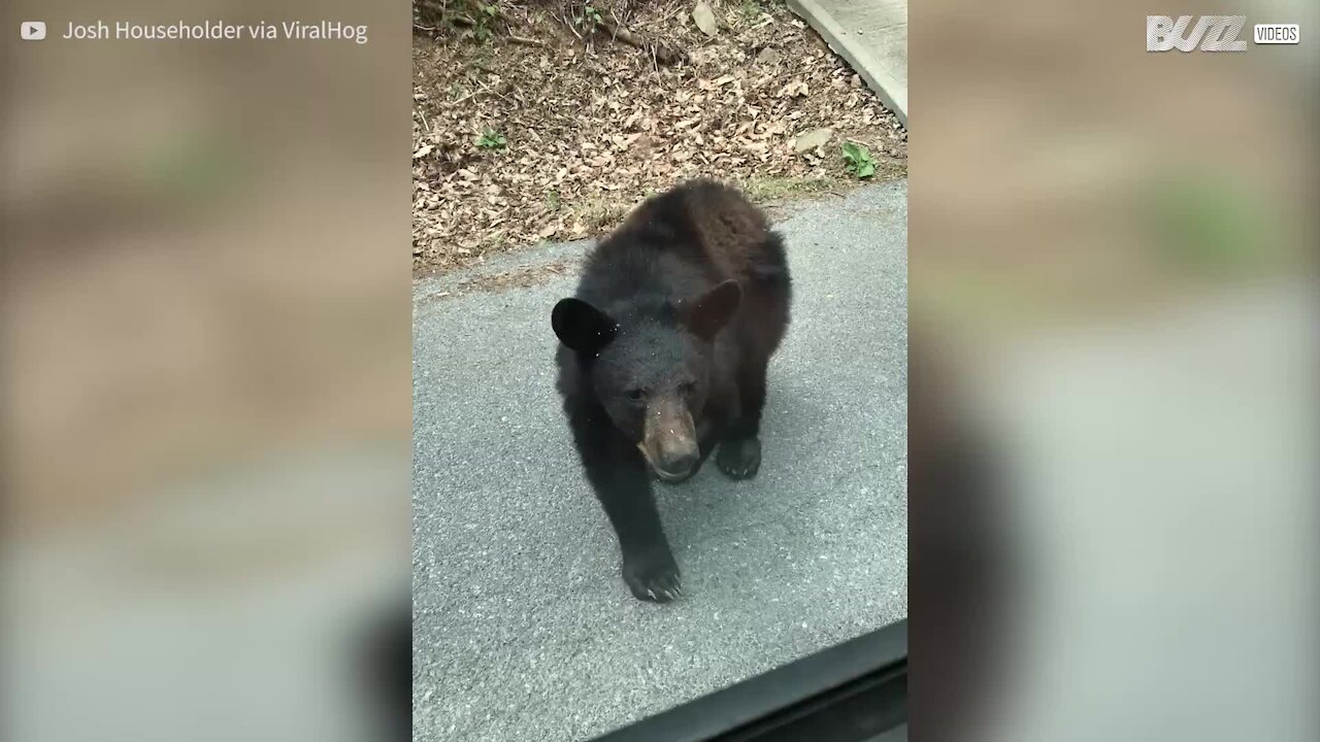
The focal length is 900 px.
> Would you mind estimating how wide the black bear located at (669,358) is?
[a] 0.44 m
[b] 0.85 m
a
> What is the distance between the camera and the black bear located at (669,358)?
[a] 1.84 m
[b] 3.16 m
a
